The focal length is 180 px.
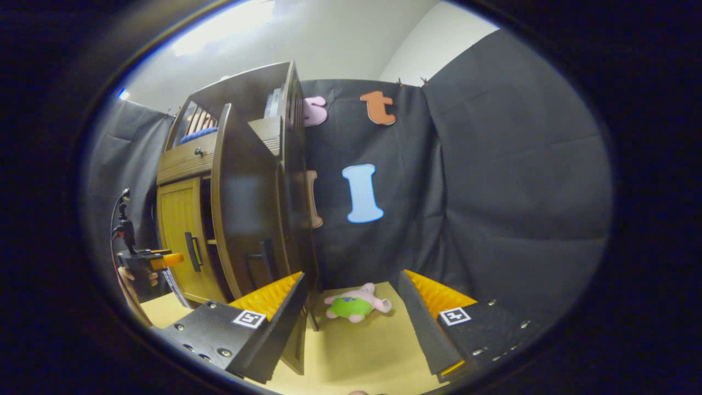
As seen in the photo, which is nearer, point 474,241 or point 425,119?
point 474,241

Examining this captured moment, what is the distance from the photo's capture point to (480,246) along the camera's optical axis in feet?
2.062

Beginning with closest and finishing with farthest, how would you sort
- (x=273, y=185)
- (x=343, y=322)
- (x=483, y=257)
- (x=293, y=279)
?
(x=293, y=279)
(x=273, y=185)
(x=343, y=322)
(x=483, y=257)

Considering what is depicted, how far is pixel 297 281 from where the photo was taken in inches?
5.00

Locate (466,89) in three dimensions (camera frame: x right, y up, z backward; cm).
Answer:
(60.2, 66.7, -58.1)

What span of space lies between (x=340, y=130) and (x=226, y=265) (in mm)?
889

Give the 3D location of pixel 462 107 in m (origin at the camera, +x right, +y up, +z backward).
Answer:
(0.575, 0.556, -0.657)

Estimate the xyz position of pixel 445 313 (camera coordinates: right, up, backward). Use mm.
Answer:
(49, -67, -65)

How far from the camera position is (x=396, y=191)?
851 millimetres

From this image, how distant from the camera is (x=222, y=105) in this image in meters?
0.645

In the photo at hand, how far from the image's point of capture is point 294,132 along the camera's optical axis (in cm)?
57.2

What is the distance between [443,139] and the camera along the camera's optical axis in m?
0.837

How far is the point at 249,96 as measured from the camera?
0.659 meters

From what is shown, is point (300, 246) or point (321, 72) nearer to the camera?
point (300, 246)

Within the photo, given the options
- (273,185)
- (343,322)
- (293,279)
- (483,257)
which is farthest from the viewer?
(483,257)

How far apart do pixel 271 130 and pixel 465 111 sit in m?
0.884

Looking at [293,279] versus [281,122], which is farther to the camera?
[281,122]

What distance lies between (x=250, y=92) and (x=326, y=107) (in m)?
0.451

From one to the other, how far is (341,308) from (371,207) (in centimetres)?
52.5

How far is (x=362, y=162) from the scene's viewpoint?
85.9 centimetres

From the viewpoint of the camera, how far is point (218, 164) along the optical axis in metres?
0.141

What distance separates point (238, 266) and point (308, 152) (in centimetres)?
79.0

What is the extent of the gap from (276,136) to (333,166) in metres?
0.447
